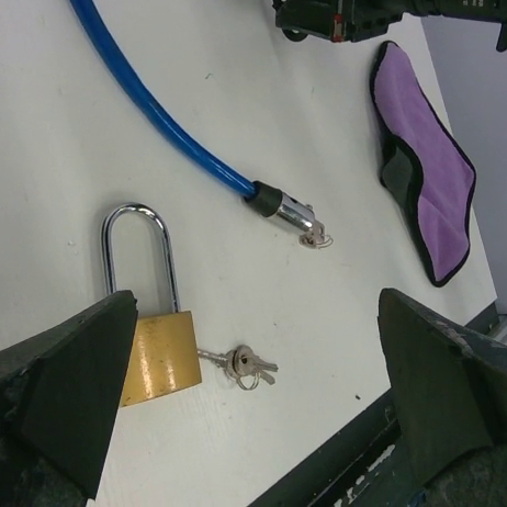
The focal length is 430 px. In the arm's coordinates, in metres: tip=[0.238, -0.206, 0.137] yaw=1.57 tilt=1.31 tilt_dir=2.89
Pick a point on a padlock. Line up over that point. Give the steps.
Padlock: pixel (164, 361)
Going straight down, the gripper lands at: (100, 334)
Error right in the picture: about 0.031 m
Error up in the picture: about -0.014 m
Picture right, in the arm's axes = (cos(yaw), sin(yaw)) = (cos(1.57), sin(1.57)) = (0.001, 1.000)
Picture up, in the arm's axes = (-sin(yaw), cos(yaw)) = (-1.000, 0.001)
Move = error right * picture right + error up * picture up = 0.031 * (0.001, 1.000) + (-0.014) * (-1.000, 0.001) = (0.014, 0.031) m
Goal = tip + move = (0.238, -0.206) + (0.014, 0.031) = (0.252, -0.175) m
Length of the move = sqrt(0.014^2 + 0.031^2) = 0.034 m
Already lined up (within 0.02 m)? 0.034 >= 0.02, so no
